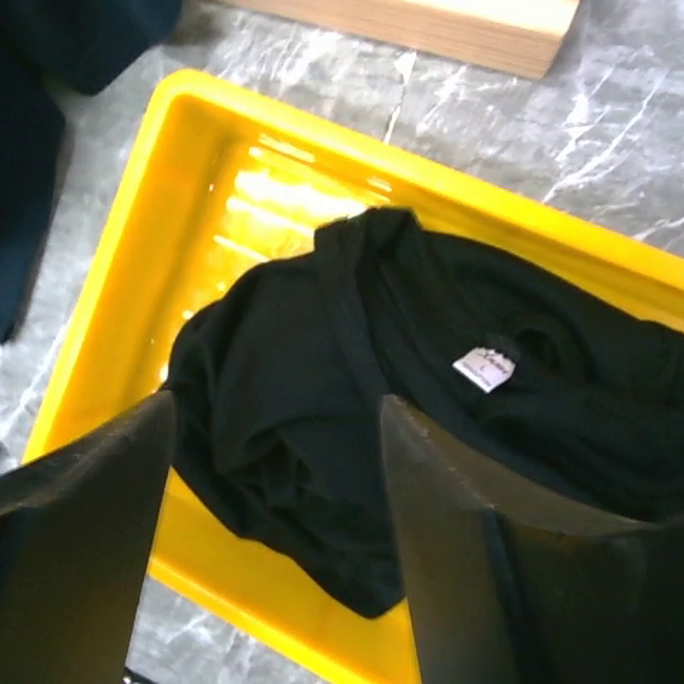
Suppose two grippers wait at opposite side edges of the image. Which one, left or right, has the longer reach to the shallow yellow plastic tray at [234, 174]?
Answer: right
Would the fabric at [612, 413] be right of centre in a horizontally flipped copy of this image?
Answer: no
